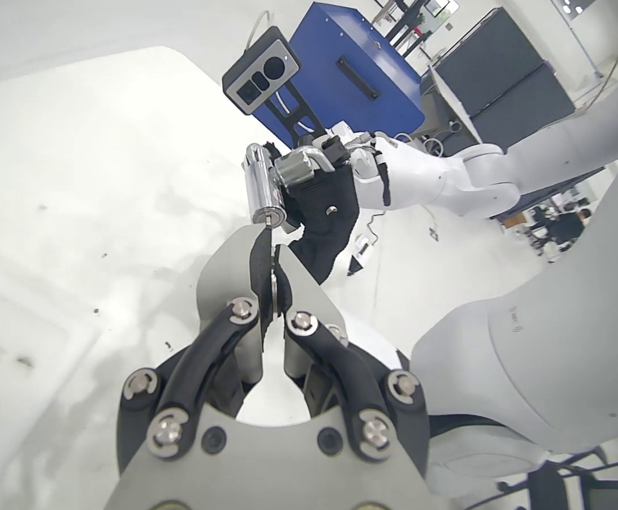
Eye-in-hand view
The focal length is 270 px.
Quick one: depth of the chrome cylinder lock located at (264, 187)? It's roughly 5.8 in from the lens.
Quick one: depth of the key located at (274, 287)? It's roughly 4.7 in from the lens.
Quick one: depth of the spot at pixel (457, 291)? It's roughly 97.6 in from the lens.
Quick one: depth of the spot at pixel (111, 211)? It's roughly 11.9 in from the lens.
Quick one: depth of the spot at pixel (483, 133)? It's roughly 127.0 in from the lens.
